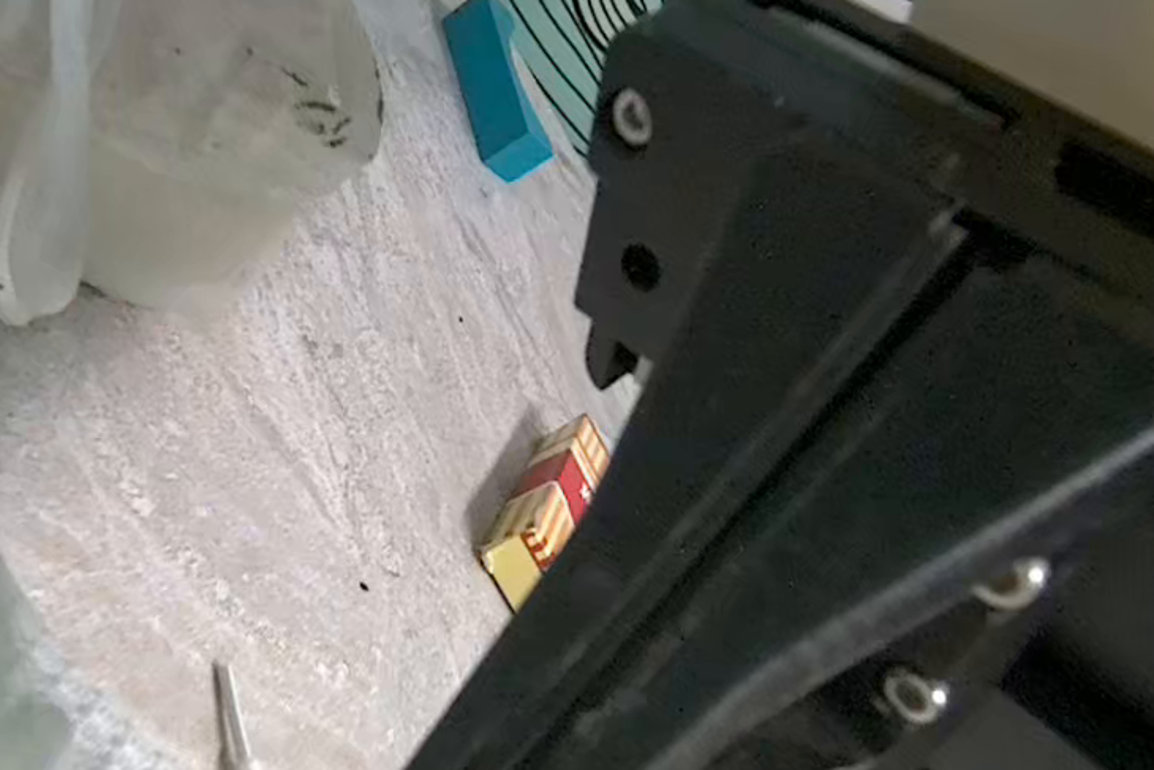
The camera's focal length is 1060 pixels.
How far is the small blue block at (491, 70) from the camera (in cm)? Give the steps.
True size ~ 8.2 cm
Edge pixels: (471, 0), (523, 177)
Size in pixels = sqrt((523 - 471)**2 + (177 - 0)**2) = 184 px
Distance = focal length * true size / size in pixels = 1060 * 8.2 / 184 = 47.2 cm
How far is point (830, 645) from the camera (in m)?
0.092
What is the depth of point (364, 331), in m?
0.332
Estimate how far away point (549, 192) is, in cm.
54.0
